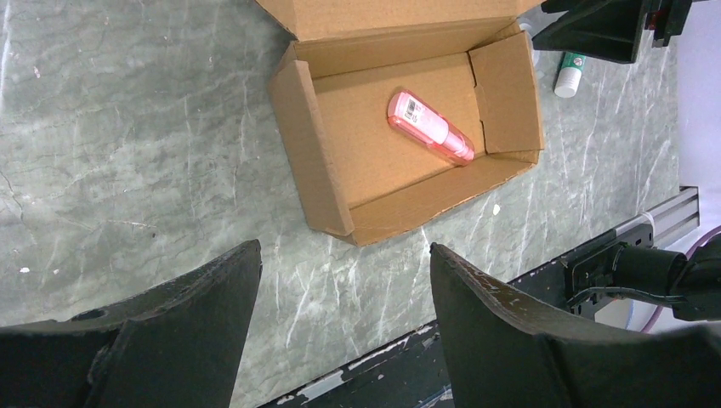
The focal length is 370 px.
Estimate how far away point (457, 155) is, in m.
0.284
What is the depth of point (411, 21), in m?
0.206
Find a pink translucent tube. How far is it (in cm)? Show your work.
Pixel: (414, 118)
Edge pixels: (422, 143), (440, 116)
Apparent size = √((440 - 422)² + (143 - 116)²) = 32 px
Real size ≈ 2.4 cm
Distance from the camera = focal length · real size / apparent size = 370 · 2.4 / 32 = 27.8 cm
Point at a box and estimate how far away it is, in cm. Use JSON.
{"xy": [444, 48], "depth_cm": 27.0}
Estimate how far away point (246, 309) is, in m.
0.129
